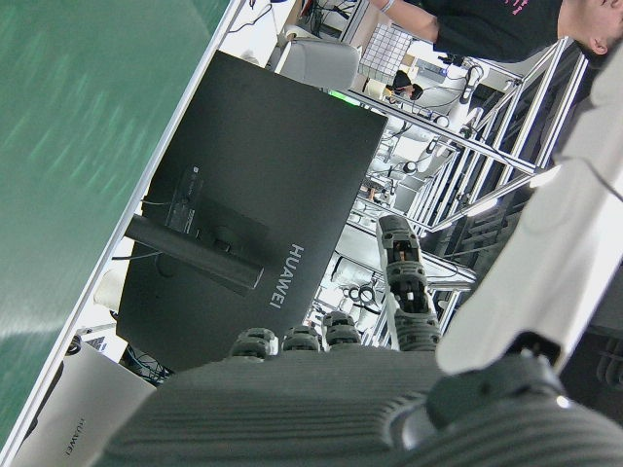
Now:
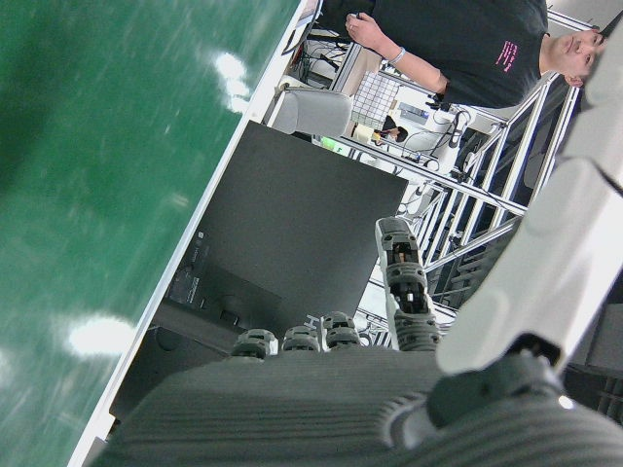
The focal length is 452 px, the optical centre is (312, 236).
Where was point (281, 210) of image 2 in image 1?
[270, 146]
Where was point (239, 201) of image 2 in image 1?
[231, 138]
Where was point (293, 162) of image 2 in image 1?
[281, 101]
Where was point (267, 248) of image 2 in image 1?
[256, 182]
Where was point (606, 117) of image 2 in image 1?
on the gripper
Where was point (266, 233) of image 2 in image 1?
[255, 169]
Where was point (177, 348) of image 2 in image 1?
[176, 275]
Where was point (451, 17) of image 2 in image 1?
out of view
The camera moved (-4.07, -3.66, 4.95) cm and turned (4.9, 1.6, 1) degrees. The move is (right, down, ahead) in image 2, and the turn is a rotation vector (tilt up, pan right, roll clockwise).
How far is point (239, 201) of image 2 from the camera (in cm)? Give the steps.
Same point in image 1: (231, 138)
Lens distortion: small
With the camera's turn undone = (231, 138) rotated by (-4.9, -1.6, -1) degrees = (218, 179)
Parallax in y = 179 - 201 = -22 px
Pixels from centre = 179 - 236 = -57 px
Depth = (focal length * move down - pixels from centre * move ahead) / parallax = (452 * (-3.66) - (-57) * 4.95) / (-22) = (-1654.32 - (-282.15)) / (-22) = -1372.17 / (-22) = 62.4 cm
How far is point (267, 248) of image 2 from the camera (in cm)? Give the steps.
Same point in image 1: (256, 182)
Lens distortion: small
With the camera's turn undone = (256, 182) rotated by (-4.9, -1.6, -1) degrees = (243, 222)
Parallax in y = 222 - 248 = -26 px
Pixels from centre = 222 - 236 = -14 px
Depth = (focal length * move down - pixels from centre * move ahead) / parallax = (452 * (-3.66) - (-14) * 4.95) / (-26) = (-1654.32 - (-69.3)) / (-26) = -1585.02 / (-26) = 61.0 cm
